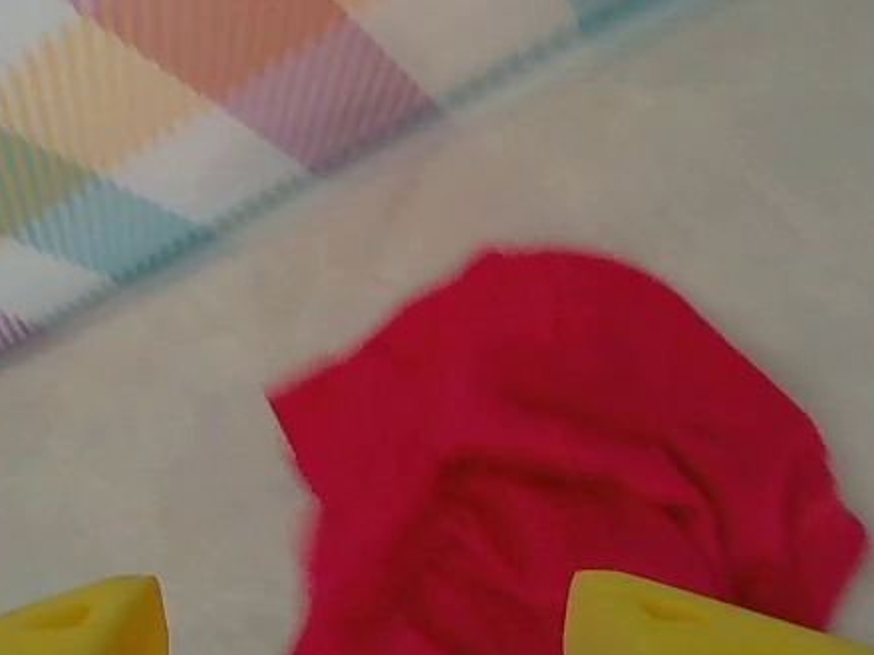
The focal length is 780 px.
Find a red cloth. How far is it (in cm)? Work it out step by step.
Position in the image: (547, 421)
Opposite edges: (316, 523), (859, 523)
Apparent size = 859 - 316 = 543 px
Real size ≈ 22.6 cm
Distance from the camera = focal length · real size / apparent size = 780 · 22.6 / 543 = 32.5 cm
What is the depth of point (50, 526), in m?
0.52
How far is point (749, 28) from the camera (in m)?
0.35
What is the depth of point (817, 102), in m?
0.32
